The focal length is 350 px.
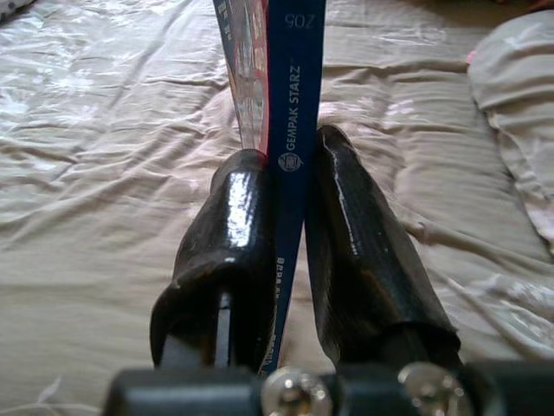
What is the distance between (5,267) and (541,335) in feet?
1.67

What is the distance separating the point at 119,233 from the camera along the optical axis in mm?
381

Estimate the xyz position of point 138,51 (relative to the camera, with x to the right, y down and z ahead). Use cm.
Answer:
(-26.6, -30.3, 67.4)

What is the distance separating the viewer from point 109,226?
1.275ft

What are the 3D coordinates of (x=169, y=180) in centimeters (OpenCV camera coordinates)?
(-13.3, -3.1, 43.7)

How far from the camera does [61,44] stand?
697 millimetres

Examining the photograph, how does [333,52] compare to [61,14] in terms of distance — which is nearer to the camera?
[333,52]

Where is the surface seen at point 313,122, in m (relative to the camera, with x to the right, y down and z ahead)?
(0.008, -0.018, 0.074)

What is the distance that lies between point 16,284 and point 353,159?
1.280 feet

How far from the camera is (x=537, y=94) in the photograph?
0.41 metres

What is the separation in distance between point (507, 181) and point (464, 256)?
0.15 m

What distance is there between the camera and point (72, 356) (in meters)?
0.29

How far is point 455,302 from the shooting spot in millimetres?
316

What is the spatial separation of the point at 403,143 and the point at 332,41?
0.32 metres

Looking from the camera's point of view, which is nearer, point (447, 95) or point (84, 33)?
point (447, 95)

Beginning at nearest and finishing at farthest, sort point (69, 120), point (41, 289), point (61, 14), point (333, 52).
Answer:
point (41, 289)
point (69, 120)
point (333, 52)
point (61, 14)

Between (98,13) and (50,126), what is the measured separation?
1.431 feet

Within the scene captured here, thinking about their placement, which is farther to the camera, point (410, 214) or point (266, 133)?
point (410, 214)

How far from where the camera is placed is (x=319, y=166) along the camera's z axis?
76 millimetres

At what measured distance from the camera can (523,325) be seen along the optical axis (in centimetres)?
29.4

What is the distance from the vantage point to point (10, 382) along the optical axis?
0.28 meters

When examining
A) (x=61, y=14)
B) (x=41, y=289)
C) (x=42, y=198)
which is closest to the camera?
(x=41, y=289)

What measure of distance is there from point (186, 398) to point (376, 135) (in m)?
0.50
